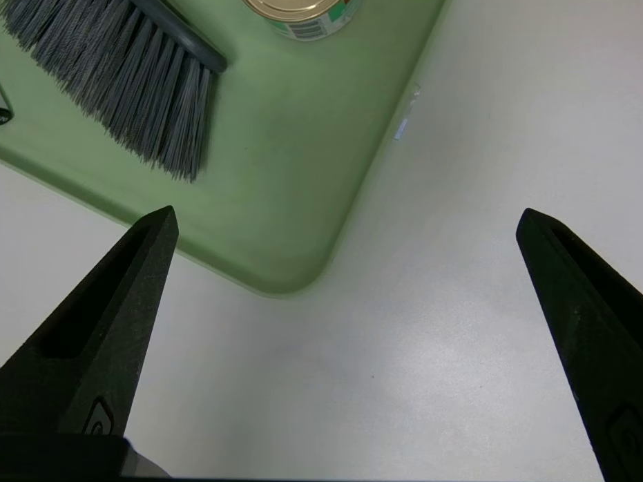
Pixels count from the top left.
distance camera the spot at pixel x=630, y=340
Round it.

0.08 meters.

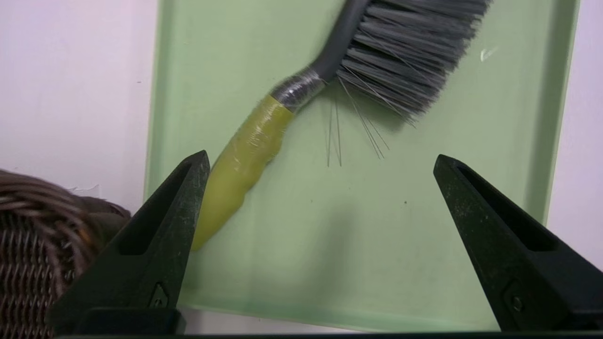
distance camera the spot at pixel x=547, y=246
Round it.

0.08 meters.

